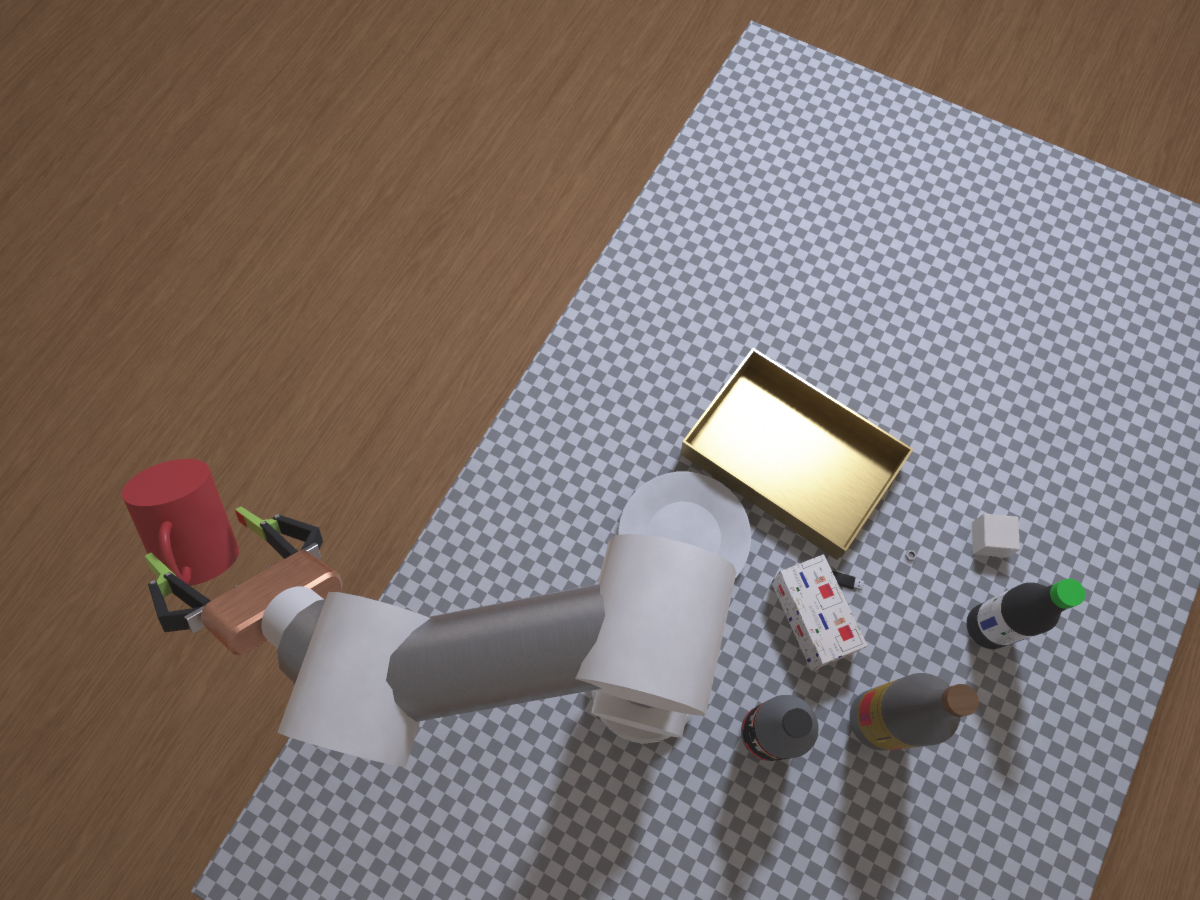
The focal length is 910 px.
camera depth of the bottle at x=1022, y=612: 105.6 cm
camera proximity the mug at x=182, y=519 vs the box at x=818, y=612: the mug
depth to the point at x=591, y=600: 69.3 cm
